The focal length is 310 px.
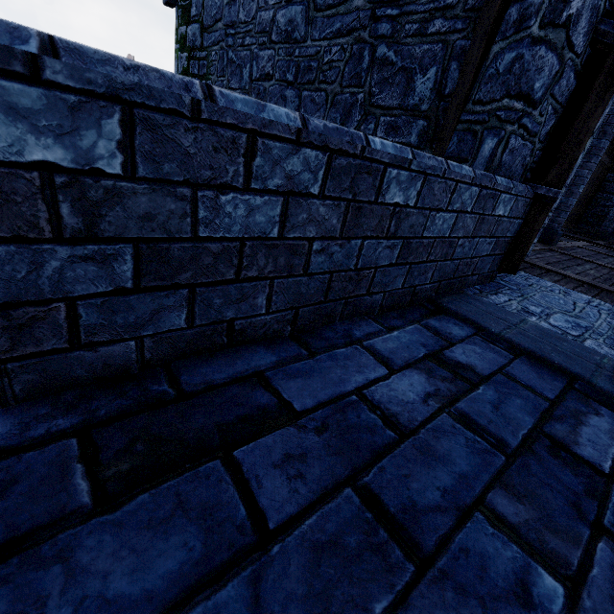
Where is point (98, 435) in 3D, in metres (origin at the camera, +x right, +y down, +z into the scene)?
(-0.66, 0.41, 0.97)

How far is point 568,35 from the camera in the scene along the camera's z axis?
218 centimetres

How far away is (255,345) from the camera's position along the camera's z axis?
1.52 m

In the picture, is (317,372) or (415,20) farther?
(415,20)

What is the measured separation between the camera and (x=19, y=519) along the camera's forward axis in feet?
2.39

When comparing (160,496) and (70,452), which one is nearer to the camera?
(160,496)

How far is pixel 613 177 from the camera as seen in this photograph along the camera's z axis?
47.4 ft

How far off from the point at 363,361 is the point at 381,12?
143 inches

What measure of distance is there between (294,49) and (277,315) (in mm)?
4378

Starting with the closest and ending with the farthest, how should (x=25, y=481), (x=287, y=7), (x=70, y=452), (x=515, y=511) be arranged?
(x=25, y=481) < (x=70, y=452) < (x=515, y=511) < (x=287, y=7)

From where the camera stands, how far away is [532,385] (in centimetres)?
175

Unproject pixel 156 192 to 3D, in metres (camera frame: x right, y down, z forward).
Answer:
(-0.47, -0.36, 0.96)

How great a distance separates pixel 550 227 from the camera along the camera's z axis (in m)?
7.56

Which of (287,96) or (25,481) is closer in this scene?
(25,481)

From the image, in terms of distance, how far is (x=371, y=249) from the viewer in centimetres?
177

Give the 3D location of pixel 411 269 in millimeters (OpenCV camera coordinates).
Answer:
(732, -266, 2158)

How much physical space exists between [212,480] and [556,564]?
41.0 inches

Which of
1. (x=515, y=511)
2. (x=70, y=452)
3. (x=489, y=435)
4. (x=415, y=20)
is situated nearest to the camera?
(x=70, y=452)

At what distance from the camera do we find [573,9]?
206 centimetres

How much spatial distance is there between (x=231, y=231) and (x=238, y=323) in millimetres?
438

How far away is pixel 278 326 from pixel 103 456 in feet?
2.91

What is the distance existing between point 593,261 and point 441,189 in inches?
280

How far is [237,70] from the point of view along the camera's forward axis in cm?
527
